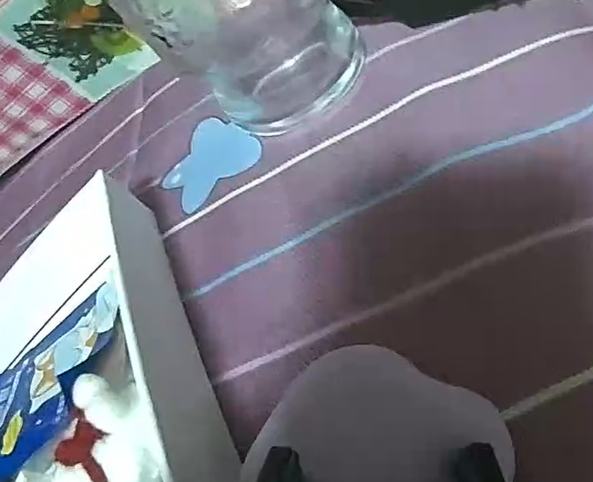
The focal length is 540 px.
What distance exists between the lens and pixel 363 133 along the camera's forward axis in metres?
0.212

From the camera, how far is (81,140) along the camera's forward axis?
0.377 metres

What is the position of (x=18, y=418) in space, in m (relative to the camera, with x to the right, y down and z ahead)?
(-0.123, 0.070, 0.202)

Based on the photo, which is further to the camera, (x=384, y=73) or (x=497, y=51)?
(x=384, y=73)

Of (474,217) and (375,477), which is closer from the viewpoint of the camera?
(375,477)

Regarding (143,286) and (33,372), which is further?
(33,372)

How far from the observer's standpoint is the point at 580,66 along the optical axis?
0.566 ft

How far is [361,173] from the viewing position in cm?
20.0

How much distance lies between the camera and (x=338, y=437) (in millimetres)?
134

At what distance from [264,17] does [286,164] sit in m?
0.064

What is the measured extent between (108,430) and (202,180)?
14.0 cm

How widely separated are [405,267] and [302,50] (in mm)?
104

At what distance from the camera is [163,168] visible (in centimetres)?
28.6

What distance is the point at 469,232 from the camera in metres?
0.161

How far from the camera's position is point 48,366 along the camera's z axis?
8.70 inches

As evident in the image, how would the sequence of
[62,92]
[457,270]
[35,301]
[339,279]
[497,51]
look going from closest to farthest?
1. [457,270]
2. [339,279]
3. [497,51]
4. [35,301]
5. [62,92]

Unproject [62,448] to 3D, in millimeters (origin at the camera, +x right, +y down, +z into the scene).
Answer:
(-76, 61, 149)

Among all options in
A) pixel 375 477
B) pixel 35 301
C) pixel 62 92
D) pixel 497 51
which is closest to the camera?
pixel 375 477

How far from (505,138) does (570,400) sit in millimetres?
94

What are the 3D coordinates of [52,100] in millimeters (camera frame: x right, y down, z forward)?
(-196, -117, 390)

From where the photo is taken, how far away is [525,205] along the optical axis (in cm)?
15.4

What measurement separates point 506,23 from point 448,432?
17.2 cm

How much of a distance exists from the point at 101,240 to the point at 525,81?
20.3 cm
